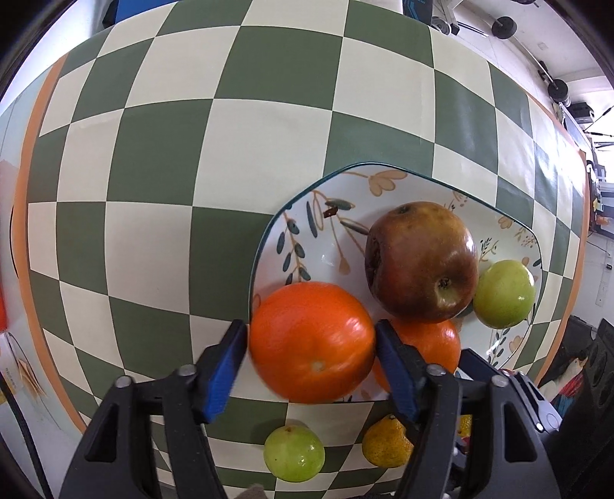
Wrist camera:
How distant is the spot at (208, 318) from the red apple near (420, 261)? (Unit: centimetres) 13.6 cm
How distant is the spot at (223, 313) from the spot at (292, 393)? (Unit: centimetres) 7.8 cm
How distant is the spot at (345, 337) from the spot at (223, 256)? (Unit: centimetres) 9.1 cm
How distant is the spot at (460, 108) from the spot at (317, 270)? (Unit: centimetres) 17.9 cm
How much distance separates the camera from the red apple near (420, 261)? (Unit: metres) 0.091 m
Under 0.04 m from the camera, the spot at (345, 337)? no
